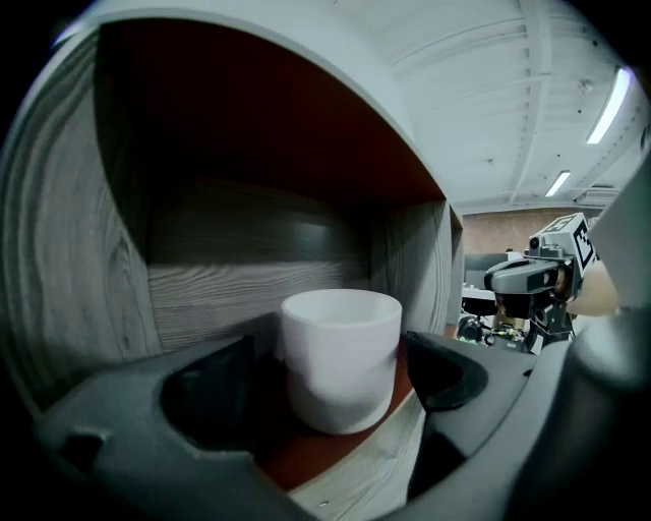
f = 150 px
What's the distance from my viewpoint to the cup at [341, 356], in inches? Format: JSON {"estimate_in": 2.6}
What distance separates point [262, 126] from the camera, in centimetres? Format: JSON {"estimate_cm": 7.1}
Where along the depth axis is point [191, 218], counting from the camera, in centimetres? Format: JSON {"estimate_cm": 11.4}
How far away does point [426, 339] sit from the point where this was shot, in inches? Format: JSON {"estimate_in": 3.2}
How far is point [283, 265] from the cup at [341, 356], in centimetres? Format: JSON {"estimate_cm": 13.1}
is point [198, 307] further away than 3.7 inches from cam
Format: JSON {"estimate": true}
